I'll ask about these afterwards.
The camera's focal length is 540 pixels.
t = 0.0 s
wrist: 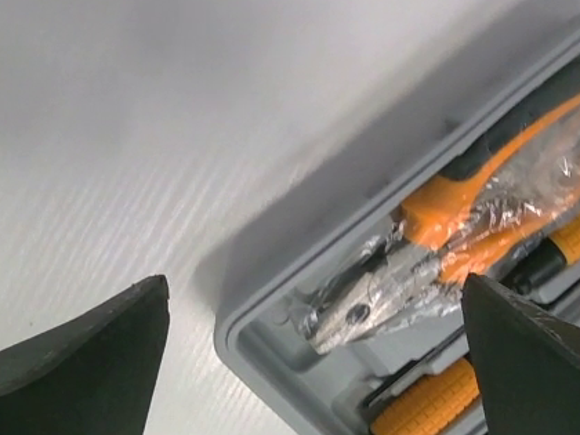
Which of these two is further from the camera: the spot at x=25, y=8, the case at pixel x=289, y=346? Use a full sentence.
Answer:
Of the spot at x=25, y=8 and the case at pixel x=289, y=346, the one sitting further away is the case at pixel x=289, y=346.
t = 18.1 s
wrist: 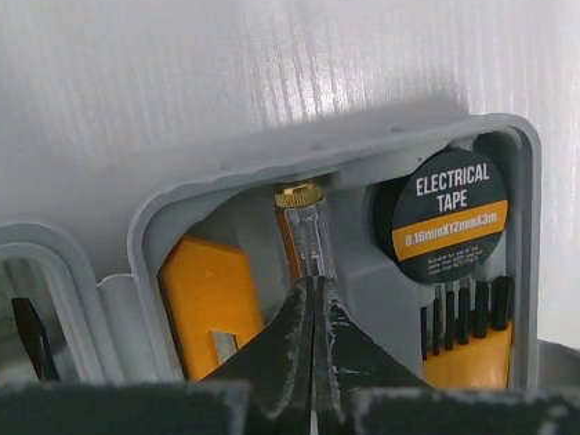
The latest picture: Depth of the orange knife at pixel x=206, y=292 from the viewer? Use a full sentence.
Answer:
The z-distance from the camera to the orange knife at pixel x=206, y=292 is 15.7cm.
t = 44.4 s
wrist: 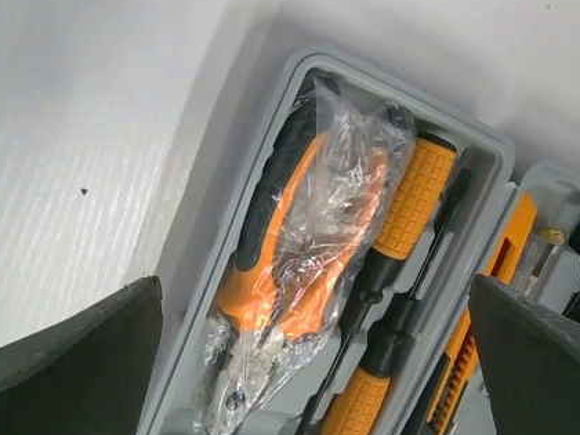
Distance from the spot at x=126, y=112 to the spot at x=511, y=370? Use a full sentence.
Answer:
The spot at x=511, y=370 and the spot at x=126, y=112 are 15.5cm apart.
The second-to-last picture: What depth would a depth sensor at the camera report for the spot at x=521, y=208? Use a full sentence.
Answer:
The camera's distance to the spot at x=521, y=208 comes out to 18.7cm.
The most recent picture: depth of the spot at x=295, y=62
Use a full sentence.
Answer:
The z-distance from the camera to the spot at x=295, y=62 is 19.1cm.
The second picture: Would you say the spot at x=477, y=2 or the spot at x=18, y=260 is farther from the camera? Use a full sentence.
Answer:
Of the two, the spot at x=477, y=2 and the spot at x=18, y=260, the farther is the spot at x=477, y=2.
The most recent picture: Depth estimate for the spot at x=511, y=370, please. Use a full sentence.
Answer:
The spot at x=511, y=370 is at a depth of 11.6cm.
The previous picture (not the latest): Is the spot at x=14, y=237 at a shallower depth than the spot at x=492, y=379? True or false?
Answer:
true
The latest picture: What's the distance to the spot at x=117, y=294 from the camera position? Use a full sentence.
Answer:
The z-distance from the camera to the spot at x=117, y=294 is 13.3cm.
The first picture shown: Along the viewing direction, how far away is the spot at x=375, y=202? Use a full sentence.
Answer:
The depth of the spot at x=375, y=202 is 19.1cm.
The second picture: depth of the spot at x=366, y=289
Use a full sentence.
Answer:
The camera sees the spot at x=366, y=289 at a depth of 17.8cm.
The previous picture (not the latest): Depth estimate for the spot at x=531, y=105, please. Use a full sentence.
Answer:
Relative to the camera, the spot at x=531, y=105 sits at a depth of 18.5cm.
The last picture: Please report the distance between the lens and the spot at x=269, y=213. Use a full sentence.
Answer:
Relative to the camera, the spot at x=269, y=213 sits at a depth of 20.4cm.
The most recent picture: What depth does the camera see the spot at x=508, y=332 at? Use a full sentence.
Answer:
Along the camera's viewing axis, the spot at x=508, y=332 is 11.7cm out.
